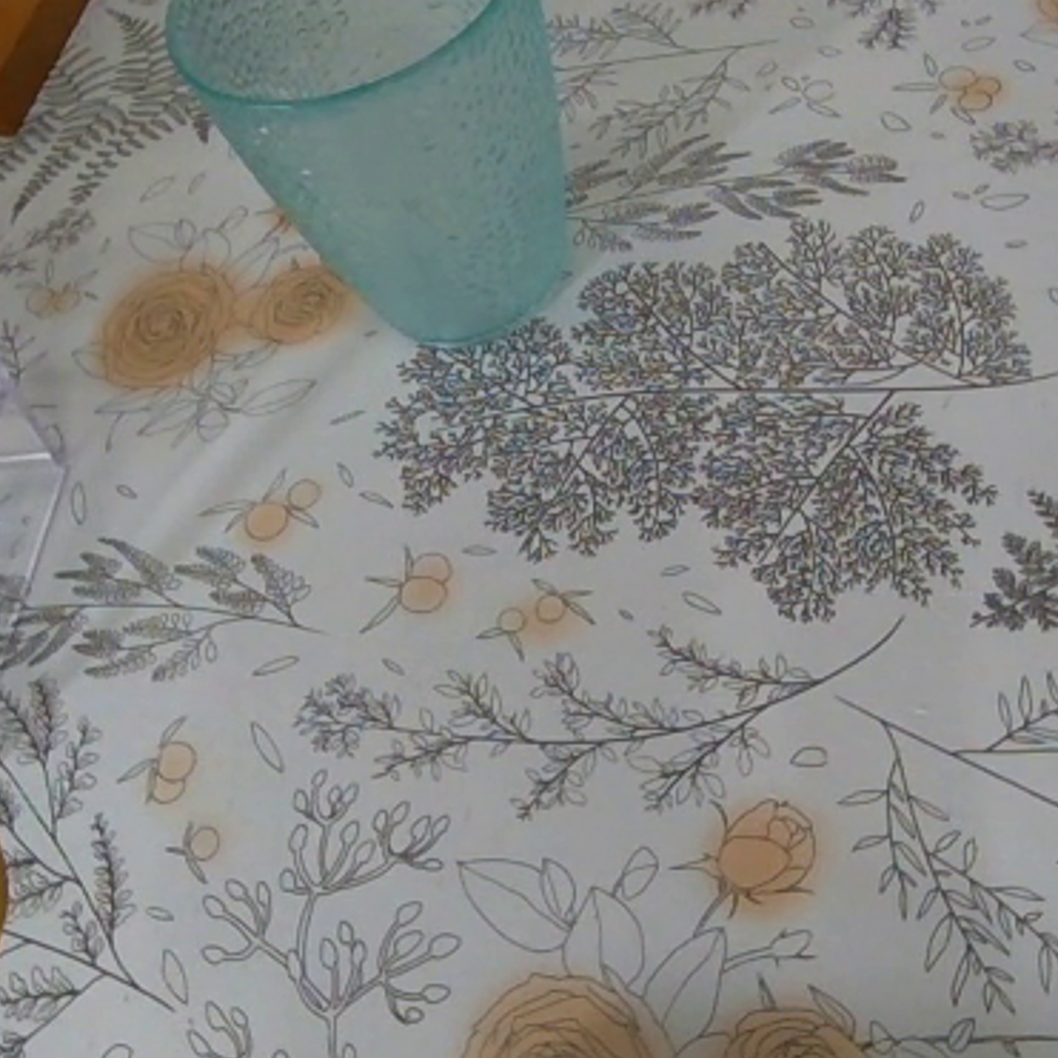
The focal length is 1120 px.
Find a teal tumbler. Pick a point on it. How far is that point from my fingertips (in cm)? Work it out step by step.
Where the fingertips would meet: at (550, 836), depth ≈ 9.3 cm
Teal tumbler: at (352, 27), depth ≈ 26.8 cm
Forward = object depth − fingertip depth = 26.8 − 9.3 = 17.5 cm
Right of the fingertips ≈ -4.6 cm
Down from the fingertips ≈ -12.9 cm
Straight-line distance = √(forward² + right² + down²) = √(17.5² + (-4.6)² + (-12.9)²) = 22.2 cm
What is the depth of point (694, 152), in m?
0.31
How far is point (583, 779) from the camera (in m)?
0.23
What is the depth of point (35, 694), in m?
0.27
